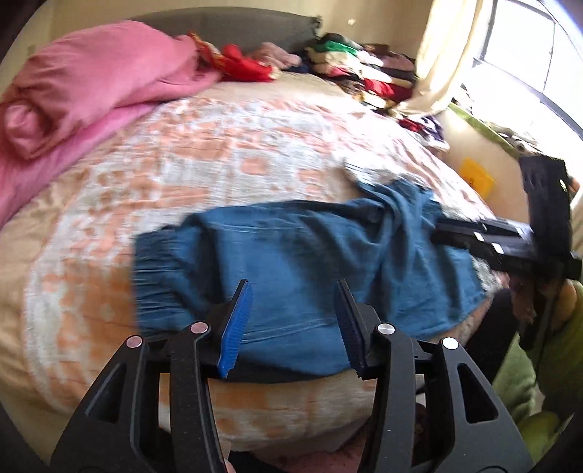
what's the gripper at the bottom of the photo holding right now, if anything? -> it isn't holding anything.
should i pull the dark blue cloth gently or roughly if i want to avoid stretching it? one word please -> gently
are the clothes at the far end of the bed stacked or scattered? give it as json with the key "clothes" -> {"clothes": "stacked"}
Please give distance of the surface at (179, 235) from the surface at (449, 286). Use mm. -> 331 millimetres
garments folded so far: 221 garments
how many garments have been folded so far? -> 221 garments
